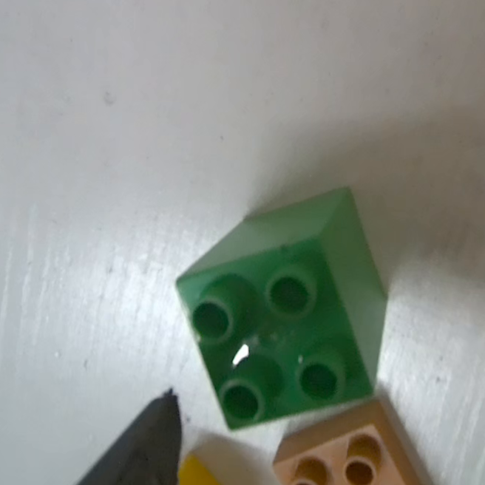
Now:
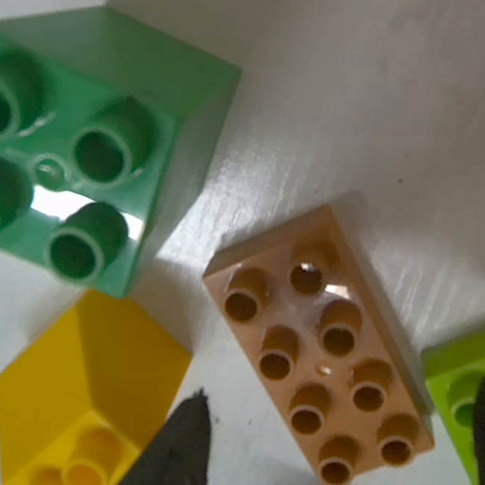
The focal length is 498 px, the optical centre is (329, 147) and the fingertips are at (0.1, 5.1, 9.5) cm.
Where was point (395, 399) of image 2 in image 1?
out of view
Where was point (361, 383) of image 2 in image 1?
out of view
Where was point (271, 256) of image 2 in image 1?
[330, 448]
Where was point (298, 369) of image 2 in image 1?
out of view
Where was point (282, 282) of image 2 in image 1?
[339, 473]
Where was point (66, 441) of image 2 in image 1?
out of view
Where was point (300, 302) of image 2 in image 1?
out of view
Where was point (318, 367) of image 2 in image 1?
out of view
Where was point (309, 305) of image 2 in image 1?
out of view
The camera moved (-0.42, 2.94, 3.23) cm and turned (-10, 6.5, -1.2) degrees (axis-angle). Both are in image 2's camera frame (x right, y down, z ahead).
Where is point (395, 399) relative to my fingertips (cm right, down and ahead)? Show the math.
Match in image 1: out of view, so can't triangulate
Depth by eye ≈ 12.6 cm
Right of the camera ≈ 1.7 cm
Down from the camera ≈ 5.9 cm
From the fingertips = (right, down, depth) − fingertips = (1.7, 5.9, 12.6) − (0.1, 5.1, 9.5) = (1.6, 0.8, 3.1) cm
If I closed now, would that point be between the fingertips? no
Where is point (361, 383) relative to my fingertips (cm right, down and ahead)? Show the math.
Match in image 1: out of view, so can't triangulate
Depth by eye ≈ 12.0 cm
Right of the camera ≈ 0.8 cm
Down from the camera ≈ 5.3 cm
From the fingertips = (right, down, depth) − fingertips = (0.8, 5.3, 12.0) − (0.1, 5.1, 9.5) = (0.7, 0.2, 2.5) cm
If I closed now, would that point be between the fingertips? no
